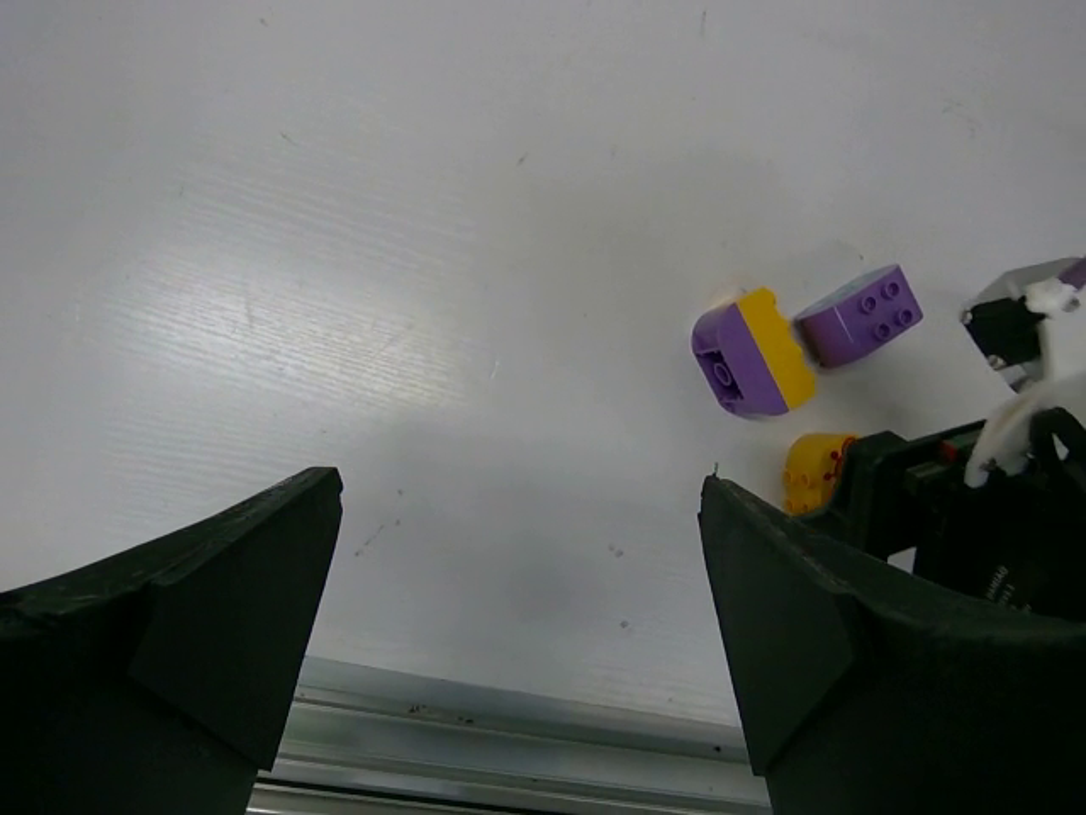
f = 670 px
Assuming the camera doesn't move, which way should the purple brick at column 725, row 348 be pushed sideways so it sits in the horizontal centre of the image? left
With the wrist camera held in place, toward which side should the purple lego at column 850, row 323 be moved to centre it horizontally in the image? left
